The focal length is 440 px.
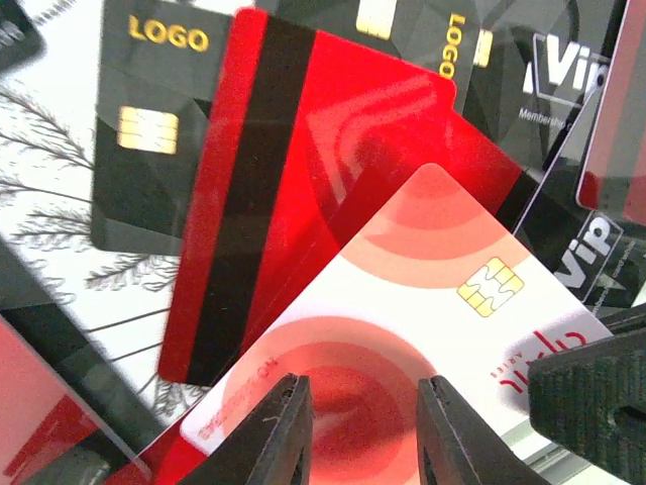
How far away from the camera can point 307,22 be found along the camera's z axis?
9.9 centimetres

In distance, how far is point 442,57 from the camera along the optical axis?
0.106 metres

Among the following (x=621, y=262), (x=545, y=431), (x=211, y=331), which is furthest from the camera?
(x=621, y=262)

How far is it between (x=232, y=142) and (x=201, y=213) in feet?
0.057

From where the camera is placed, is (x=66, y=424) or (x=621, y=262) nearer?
(x=66, y=424)

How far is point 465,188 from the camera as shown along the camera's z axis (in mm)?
112

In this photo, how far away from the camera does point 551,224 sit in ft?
0.390

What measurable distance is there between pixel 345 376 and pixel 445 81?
0.076 meters

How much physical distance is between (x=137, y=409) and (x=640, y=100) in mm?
158

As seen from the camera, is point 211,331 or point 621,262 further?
point 621,262

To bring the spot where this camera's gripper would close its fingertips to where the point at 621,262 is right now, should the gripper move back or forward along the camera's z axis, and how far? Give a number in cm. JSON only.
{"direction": "forward", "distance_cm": 3.2}

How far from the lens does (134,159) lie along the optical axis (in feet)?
0.317

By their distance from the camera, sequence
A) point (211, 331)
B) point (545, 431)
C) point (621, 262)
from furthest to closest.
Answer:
point (621, 262)
point (211, 331)
point (545, 431)

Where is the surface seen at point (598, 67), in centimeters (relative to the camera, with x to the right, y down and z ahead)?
(7.7, -4.9, 11.5)

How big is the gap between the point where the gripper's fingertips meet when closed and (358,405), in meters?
0.010

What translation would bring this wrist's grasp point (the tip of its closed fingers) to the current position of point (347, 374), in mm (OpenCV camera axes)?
(-4, -3, 8)

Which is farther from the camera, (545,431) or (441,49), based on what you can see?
(441,49)

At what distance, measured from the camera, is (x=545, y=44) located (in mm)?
111

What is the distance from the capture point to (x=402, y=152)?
0.108m

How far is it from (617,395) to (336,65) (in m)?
0.089

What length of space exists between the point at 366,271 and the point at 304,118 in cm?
3.8

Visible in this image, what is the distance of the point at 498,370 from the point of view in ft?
0.315

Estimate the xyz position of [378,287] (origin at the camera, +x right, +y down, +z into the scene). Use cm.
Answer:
(1.3, 1.0, 9.9)

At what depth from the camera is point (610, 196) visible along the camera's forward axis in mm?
121

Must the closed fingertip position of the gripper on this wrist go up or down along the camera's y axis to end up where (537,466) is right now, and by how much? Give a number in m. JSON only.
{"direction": "down", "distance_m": 0.037}

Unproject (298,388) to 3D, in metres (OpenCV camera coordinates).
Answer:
(-0.005, 0.029, 0.087)
